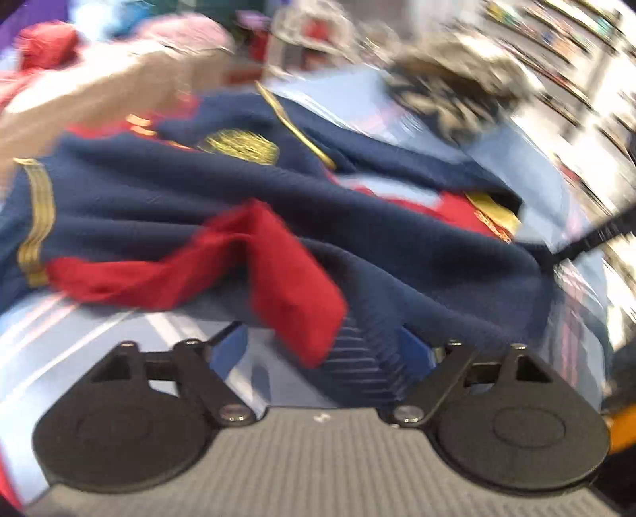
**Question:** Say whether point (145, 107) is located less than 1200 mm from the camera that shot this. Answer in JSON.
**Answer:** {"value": true}

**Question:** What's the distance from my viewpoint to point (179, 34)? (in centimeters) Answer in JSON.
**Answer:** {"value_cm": 69.6}

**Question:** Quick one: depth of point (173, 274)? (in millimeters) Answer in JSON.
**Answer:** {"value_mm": 147}

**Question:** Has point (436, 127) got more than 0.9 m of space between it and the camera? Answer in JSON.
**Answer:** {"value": false}

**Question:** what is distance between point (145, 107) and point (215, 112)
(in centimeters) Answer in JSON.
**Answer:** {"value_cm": 78.4}

